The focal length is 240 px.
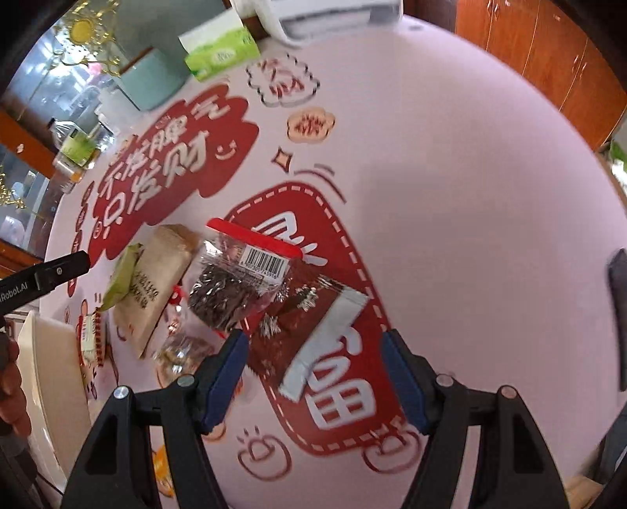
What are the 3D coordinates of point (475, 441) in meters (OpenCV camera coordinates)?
(0.113, 0.121, 0.106)

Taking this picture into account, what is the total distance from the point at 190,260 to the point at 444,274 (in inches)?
7.69

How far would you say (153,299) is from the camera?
0.172 metres

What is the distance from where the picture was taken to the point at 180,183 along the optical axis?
22.4cm

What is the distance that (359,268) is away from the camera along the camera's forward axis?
15.8 cm

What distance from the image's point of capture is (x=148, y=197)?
9.19 inches

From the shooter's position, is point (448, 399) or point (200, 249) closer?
point (448, 399)

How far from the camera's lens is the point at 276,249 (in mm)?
172

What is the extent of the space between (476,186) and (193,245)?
0.790 feet

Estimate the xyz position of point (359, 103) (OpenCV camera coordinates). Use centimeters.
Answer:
(4.7, -17.4, 20.5)

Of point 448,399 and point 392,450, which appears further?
point 392,450

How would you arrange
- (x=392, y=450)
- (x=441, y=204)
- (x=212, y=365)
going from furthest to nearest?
(x=441, y=204), (x=392, y=450), (x=212, y=365)

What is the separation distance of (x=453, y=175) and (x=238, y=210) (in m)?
0.185

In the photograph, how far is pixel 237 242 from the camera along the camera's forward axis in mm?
182

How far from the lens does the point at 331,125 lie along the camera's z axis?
20.1 cm

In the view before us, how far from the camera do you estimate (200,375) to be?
0.078 metres

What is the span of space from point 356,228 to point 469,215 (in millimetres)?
90
